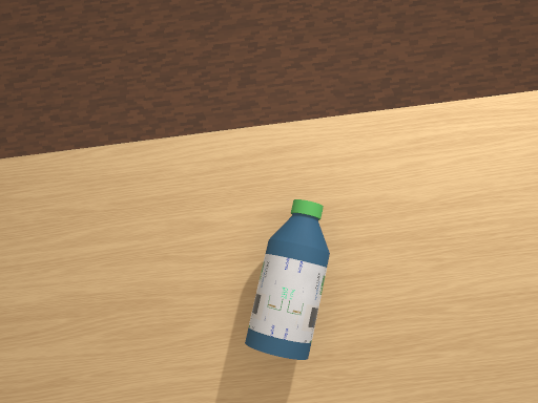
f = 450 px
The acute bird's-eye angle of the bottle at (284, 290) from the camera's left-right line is 77°.
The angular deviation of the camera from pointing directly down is 10°.
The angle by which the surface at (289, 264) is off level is 11°.
